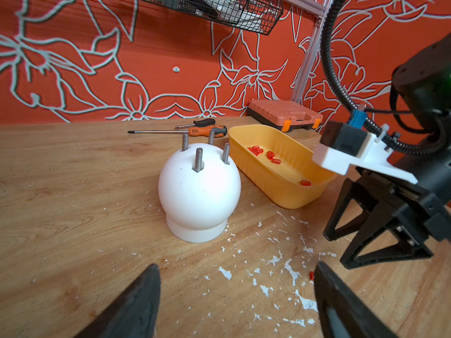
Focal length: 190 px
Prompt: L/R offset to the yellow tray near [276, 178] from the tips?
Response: Maybe 7.5 centimeters to the right.

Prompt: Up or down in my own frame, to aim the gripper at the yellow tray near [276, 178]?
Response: You'd move down.

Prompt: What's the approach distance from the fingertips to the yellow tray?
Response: Looks like 23.6 centimeters.

